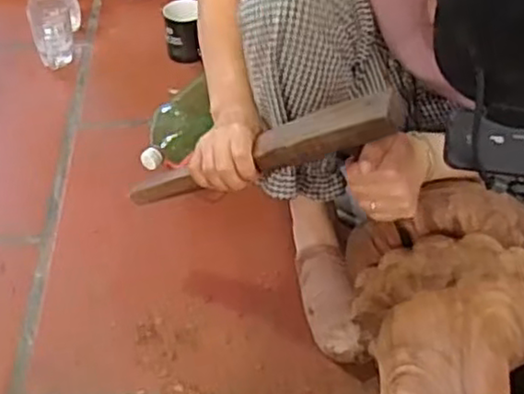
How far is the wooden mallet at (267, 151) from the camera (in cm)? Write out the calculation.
Edge pixels: (130, 198), (404, 106)
Physical size ≈ 31.8 cm
Size in the image = √((404 − 130)² + (198 − 106)²) = 289 px
Focal length ≈ 700 px
Distance from the camera = focal length × physical size ÷ size in the image = 700 × 31.8 ÷ 289 = 77.0 cm
